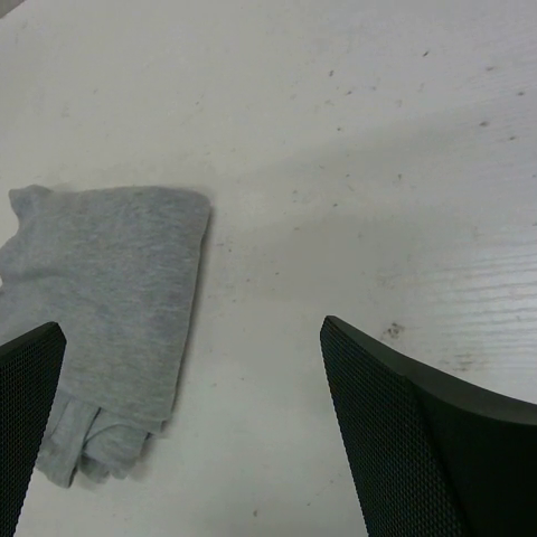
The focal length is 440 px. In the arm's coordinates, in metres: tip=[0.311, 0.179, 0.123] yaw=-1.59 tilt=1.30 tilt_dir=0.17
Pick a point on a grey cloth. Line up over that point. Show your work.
Grey cloth: pixel (97, 262)
Going straight down, the gripper lands at: (311, 367)
Error right in the image ≈ -0.124 m
Error up in the image ≈ 0.077 m
Image right, in the arm's axes = (cos(yaw), sin(yaw)) = (cos(-1.59), sin(-1.59)) = (-0.019, -1.000)
Image up, in the arm's axes = (-sin(yaw), cos(yaw)) = (1.000, -0.019)
Move = error right × image right + error up × image up = -0.124 × (-0.019, -1.000) + 0.077 × (1.000, -0.019) = (0.079, 0.123) m
Goal = tip + move = (0.311, 0.179) + (0.079, 0.123) = (0.390, 0.302) m
Length of the move = √(0.079² + 0.123²) = 0.146 m
Lined up already (within 0.02 m)? 0.146 ≥ 0.02, so no
